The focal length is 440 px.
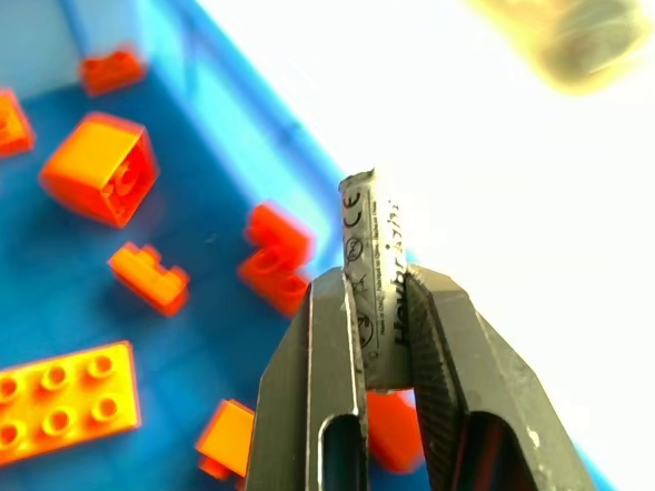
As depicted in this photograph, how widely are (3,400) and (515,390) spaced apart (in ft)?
0.488

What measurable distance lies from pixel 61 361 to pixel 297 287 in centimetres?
8.5

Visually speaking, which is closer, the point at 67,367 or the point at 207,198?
the point at 67,367

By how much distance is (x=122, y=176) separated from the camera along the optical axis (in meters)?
0.175

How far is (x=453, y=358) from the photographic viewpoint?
0.065m

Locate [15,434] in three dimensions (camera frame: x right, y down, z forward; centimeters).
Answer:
(-9.8, 5.9, 13.3)

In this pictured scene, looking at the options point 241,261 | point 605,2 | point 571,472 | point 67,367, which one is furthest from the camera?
point 605,2

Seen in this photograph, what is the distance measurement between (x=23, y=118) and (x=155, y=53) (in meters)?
0.069

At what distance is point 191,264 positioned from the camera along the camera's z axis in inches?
6.95

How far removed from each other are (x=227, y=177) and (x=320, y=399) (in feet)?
0.503

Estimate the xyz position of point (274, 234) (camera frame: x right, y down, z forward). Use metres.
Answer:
(-0.021, -0.004, 0.175)

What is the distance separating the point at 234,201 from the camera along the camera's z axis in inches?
7.56

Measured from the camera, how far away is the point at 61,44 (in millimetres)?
201

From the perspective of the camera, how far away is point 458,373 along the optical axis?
0.063 meters

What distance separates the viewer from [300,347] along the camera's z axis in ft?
0.228

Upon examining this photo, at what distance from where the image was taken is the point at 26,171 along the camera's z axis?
0.608 ft

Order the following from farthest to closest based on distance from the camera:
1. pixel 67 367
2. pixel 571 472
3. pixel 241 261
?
pixel 241 261
pixel 67 367
pixel 571 472

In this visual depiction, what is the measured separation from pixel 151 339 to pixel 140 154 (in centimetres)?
7.5

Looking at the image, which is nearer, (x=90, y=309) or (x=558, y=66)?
(x=90, y=309)

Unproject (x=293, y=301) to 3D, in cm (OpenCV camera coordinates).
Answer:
(-1.3, 2.2, 16.9)

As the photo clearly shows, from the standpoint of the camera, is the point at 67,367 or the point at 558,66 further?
the point at 558,66

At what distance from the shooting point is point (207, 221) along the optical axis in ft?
0.611

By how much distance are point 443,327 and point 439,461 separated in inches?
0.79
